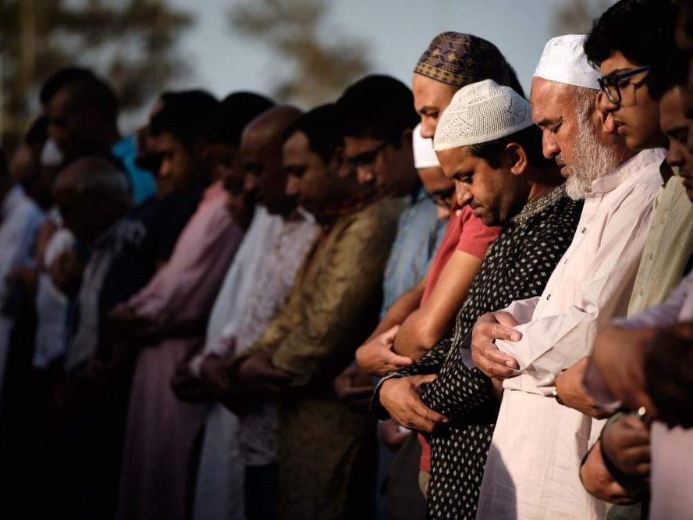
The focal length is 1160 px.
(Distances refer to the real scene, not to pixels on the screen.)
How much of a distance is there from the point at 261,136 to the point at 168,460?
1.92 meters

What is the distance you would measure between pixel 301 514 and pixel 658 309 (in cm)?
307

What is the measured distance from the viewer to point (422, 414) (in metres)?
3.86

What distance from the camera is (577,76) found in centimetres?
361

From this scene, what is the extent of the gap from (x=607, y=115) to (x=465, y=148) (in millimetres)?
553

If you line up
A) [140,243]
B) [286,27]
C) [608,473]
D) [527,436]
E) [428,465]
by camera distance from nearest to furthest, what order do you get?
[608,473], [527,436], [428,465], [140,243], [286,27]

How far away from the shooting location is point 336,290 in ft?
17.1

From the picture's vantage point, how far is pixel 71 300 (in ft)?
26.6

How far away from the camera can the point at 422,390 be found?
12.8 ft

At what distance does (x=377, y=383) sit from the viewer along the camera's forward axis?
4.62 m

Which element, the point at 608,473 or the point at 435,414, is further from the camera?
the point at 435,414

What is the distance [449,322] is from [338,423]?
49.6 inches

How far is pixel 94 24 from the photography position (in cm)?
1362

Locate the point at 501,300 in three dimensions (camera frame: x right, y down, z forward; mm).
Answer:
(489, 129, 3672)

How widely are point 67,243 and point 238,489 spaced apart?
2900 millimetres

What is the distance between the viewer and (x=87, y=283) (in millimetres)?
7595

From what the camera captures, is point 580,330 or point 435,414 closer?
point 580,330

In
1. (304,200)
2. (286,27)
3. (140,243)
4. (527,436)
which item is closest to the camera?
(527,436)

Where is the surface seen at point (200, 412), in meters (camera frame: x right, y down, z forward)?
(-0.83, 0.87, 6.61)

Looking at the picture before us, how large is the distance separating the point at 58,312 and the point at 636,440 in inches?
242

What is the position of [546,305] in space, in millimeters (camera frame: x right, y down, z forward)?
(581, 133, 3377)

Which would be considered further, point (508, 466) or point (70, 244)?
point (70, 244)

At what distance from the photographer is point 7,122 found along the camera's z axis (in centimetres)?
1551
